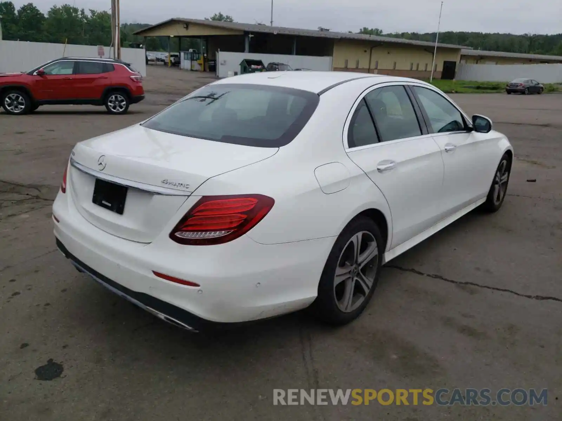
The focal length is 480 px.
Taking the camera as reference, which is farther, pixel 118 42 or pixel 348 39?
pixel 348 39

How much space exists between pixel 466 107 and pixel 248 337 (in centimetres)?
2226

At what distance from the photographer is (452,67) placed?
62.9 meters

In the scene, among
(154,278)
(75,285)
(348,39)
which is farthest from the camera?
(348,39)

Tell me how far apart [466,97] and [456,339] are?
3139cm

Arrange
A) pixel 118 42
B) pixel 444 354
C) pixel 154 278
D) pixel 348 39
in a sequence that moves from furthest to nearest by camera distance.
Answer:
1. pixel 348 39
2. pixel 118 42
3. pixel 444 354
4. pixel 154 278

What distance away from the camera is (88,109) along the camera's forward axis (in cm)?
1653

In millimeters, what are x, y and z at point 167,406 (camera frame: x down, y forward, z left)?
(1026, 2516, 596)

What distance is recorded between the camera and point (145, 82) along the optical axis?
31.7 meters

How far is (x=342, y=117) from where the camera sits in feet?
10.7

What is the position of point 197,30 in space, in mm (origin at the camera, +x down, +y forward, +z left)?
(-19256, 51438, 8961)

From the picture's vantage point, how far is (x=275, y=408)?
2.55 m

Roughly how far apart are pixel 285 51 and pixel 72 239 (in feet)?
175

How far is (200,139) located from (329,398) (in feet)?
5.69

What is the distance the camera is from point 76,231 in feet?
9.76

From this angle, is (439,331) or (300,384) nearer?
(300,384)

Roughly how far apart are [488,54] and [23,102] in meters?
77.0

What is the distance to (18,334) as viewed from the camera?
3.10m

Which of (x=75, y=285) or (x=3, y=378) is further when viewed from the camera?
(x=75, y=285)

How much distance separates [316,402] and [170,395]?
79 centimetres

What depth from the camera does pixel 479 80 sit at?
64125 millimetres

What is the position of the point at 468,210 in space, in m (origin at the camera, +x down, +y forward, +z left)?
(0.00, 5.09, -1.98)

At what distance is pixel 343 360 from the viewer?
2.95 metres
